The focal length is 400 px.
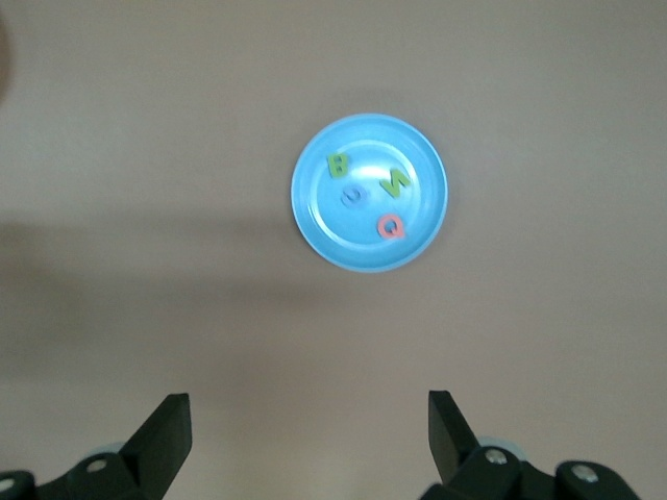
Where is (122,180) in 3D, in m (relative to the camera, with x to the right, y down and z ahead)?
(-0.291, -0.097, 0.546)

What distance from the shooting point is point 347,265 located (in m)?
0.530

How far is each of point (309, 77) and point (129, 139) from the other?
0.254 metres

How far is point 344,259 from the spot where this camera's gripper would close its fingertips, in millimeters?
372

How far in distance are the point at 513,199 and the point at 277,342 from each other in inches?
14.69

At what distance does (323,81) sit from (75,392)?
1.887ft

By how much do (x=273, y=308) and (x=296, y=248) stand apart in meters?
0.092

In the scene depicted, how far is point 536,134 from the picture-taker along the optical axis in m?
0.510

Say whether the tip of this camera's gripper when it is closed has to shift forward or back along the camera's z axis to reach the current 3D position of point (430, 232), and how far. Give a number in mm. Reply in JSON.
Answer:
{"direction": "forward", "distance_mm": 355}

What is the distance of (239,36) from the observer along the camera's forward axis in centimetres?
51.0

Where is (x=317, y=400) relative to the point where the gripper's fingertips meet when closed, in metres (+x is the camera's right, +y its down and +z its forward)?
(-0.016, 0.156, 0.418)

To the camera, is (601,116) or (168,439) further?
(601,116)

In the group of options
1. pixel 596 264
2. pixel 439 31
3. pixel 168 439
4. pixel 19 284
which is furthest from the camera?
pixel 19 284

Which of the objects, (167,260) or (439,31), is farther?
(167,260)

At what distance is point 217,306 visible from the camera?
0.568 metres

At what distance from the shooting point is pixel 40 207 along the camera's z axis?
0.558 meters

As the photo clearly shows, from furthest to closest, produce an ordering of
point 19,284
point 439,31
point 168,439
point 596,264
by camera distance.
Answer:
point 19,284 → point 596,264 → point 439,31 → point 168,439

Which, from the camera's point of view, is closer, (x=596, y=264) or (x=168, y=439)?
(x=168, y=439)

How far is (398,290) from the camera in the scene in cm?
55.1

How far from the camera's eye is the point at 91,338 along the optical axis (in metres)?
0.585

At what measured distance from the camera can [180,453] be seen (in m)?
0.140

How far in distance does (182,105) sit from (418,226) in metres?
0.347

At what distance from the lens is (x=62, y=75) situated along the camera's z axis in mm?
528

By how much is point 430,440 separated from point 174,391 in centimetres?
54.0

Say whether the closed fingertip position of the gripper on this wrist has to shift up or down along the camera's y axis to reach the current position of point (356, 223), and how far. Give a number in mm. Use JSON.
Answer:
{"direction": "up", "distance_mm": 97}

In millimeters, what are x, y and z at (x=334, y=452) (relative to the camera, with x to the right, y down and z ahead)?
(-3, 297, 594)

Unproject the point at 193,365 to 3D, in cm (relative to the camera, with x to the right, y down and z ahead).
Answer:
(-20.7, 16.5, 58.3)
